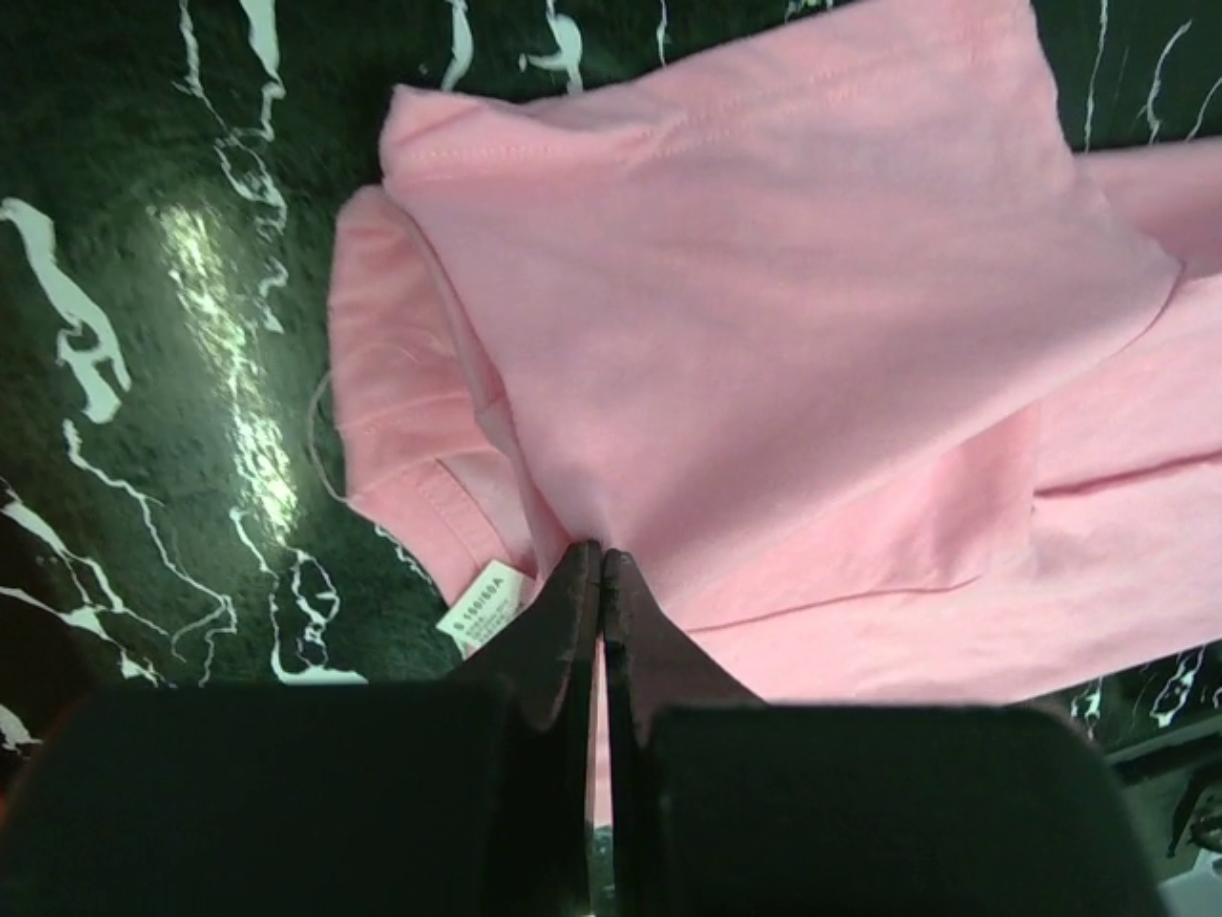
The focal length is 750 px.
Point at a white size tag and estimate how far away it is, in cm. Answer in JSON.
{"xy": [482, 612], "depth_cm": 23.7}
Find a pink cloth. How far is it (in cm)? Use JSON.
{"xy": [783, 316], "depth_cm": 21.3}
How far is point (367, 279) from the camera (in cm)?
18.5
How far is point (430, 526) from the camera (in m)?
0.216
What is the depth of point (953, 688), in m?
0.331
